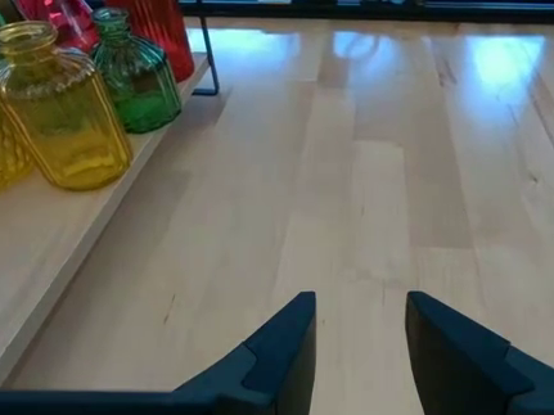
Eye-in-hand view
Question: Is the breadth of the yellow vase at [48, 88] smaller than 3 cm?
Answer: No.

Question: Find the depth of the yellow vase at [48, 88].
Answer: ~23.9 cm.

